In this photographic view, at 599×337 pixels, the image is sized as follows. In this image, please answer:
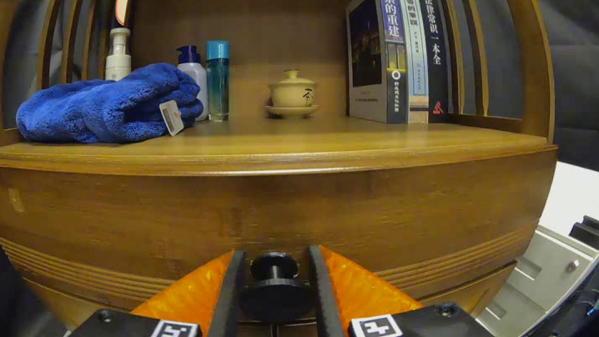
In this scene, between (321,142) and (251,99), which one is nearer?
(321,142)

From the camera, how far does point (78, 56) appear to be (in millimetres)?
275

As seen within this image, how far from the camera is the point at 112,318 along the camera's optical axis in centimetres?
6.4

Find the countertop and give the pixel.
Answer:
[269,147]

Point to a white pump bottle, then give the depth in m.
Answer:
[118, 54], 0.354 m

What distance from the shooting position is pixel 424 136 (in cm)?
23.1

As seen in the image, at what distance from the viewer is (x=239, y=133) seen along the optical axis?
0.892ft

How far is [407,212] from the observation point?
0.17 m

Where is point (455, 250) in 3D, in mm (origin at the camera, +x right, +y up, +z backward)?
(130, -81, -190)

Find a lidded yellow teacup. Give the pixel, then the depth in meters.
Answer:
[292,93], 0.431 meters

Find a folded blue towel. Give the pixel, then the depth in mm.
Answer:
(108, 108), 167 mm

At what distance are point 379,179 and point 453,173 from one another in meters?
0.06

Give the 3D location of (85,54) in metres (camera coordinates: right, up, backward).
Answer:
(-0.332, 0.196, -0.292)

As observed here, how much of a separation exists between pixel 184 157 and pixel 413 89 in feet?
1.08

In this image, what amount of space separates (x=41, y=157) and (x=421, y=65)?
45.7 centimetres

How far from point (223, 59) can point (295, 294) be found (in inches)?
16.26

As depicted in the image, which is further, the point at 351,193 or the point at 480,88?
the point at 480,88

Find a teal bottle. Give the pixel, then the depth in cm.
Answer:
(217, 80), 41.6 cm

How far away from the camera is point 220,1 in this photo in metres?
0.45

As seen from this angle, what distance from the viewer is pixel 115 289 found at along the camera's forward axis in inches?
6.39

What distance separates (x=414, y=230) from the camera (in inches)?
6.99
